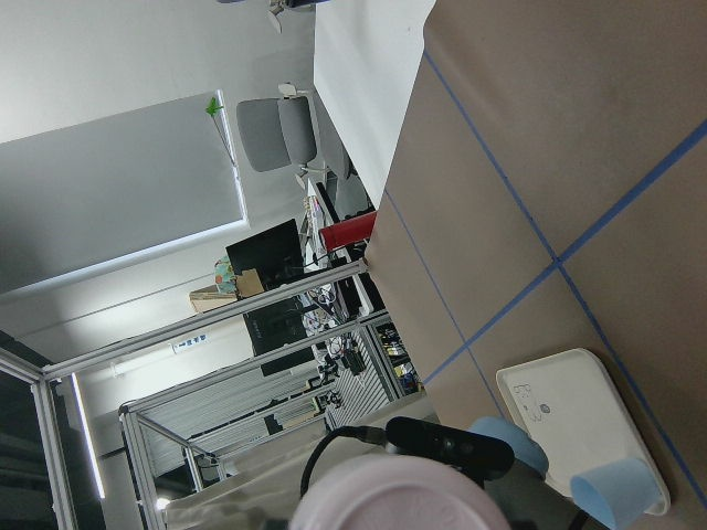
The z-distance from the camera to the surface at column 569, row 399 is 75.0 centimetres.
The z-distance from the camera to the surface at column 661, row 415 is 58.8 centimetres.
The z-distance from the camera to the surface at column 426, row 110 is 87.3 centimetres.
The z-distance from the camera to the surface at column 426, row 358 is 130.2 centimetres.
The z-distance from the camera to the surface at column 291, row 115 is 300.0 centimetres.
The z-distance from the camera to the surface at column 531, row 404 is 86.2 centimetres.
